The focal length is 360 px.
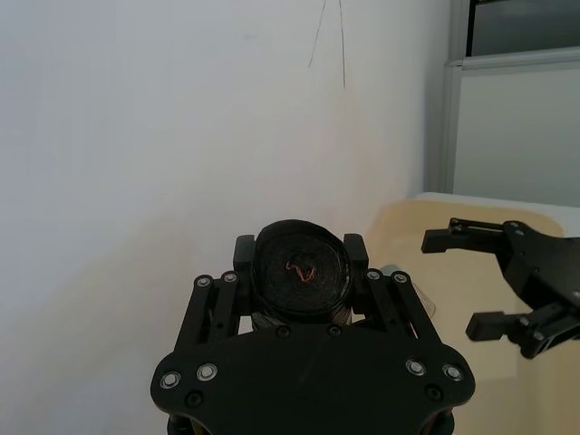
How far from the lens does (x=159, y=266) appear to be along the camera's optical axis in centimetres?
20.6

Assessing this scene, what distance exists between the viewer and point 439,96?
88.1 centimetres

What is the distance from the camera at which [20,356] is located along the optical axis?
0.144m

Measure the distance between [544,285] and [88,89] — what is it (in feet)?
0.899

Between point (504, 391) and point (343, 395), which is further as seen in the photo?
point (504, 391)

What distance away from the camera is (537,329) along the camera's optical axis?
0.646 ft

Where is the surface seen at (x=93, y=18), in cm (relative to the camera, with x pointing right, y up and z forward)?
(-8.4, 8.6, 15.2)

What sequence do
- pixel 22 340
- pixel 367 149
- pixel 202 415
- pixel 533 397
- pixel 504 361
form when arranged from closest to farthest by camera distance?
1. pixel 202 415
2. pixel 22 340
3. pixel 533 397
4. pixel 504 361
5. pixel 367 149

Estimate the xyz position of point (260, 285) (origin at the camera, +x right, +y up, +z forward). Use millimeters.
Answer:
(-13, -29, 157)

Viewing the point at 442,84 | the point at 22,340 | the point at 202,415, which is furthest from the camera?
the point at 442,84

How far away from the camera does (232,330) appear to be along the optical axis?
0.464 feet

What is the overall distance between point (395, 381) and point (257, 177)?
0.210 m

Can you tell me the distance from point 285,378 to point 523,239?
9.00 inches

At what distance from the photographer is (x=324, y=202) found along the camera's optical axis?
0.401m

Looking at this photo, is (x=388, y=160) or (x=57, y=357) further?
(x=388, y=160)

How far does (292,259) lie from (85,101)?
0.115 meters

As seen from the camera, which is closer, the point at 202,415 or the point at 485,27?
the point at 202,415

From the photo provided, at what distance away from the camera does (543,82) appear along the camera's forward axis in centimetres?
76.4

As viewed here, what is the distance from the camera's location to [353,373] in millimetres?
105

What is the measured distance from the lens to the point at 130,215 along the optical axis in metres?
0.185

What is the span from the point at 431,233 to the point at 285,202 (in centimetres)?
12.9

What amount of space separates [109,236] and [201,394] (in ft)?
0.350

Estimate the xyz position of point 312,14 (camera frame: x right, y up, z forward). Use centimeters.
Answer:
(2.0, 17.9, 31.1)
